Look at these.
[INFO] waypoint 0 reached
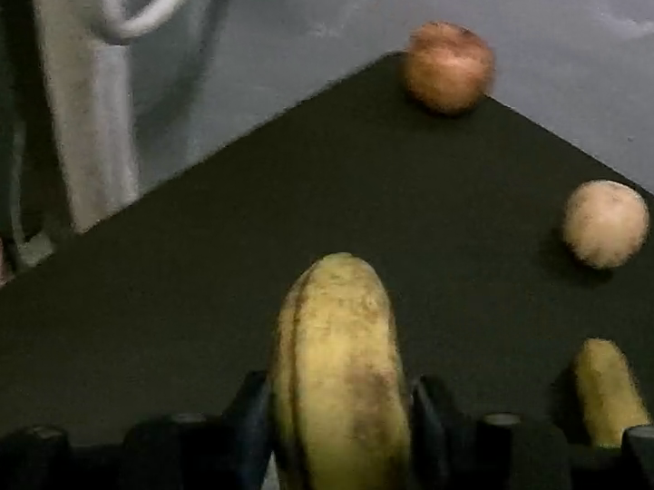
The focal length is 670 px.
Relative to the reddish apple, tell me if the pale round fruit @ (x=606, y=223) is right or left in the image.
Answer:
Right.
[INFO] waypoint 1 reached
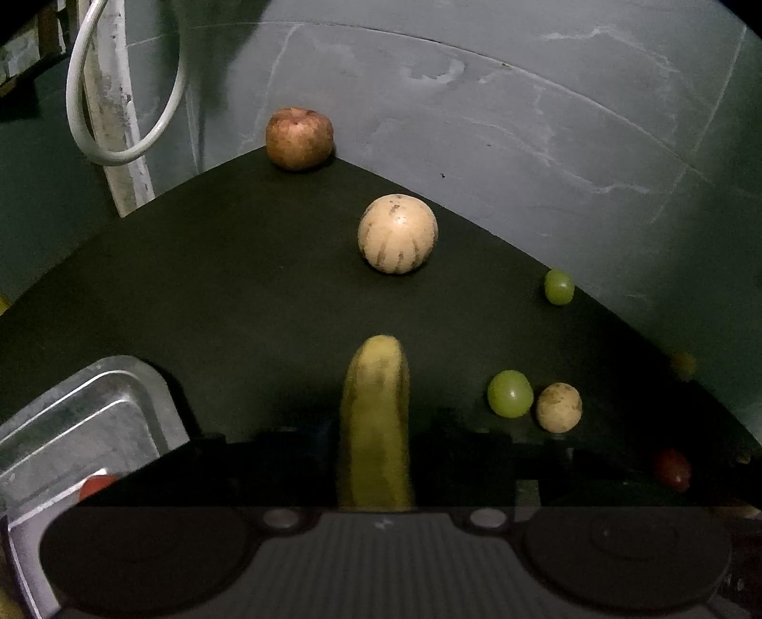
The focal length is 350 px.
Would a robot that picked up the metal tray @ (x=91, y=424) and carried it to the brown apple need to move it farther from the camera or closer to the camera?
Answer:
Farther.
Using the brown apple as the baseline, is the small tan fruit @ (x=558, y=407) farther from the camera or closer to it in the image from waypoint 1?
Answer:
Closer.
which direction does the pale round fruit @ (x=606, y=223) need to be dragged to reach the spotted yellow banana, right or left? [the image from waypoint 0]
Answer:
Left.
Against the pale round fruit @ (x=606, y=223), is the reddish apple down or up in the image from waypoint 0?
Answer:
Up.
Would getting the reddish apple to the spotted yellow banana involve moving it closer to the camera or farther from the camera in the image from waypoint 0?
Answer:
Closer.
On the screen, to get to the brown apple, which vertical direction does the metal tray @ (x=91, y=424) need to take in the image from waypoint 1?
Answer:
Up.
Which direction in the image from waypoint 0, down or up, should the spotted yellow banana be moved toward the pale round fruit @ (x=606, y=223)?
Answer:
Up.
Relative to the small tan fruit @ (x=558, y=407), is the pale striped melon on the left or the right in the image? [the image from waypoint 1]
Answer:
Left.
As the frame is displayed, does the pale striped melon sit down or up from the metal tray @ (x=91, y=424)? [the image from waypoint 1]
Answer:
Up.
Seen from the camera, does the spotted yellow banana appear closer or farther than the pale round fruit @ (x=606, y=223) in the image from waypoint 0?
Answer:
Closer.
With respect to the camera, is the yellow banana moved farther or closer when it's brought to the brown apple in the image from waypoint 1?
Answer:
Farther.
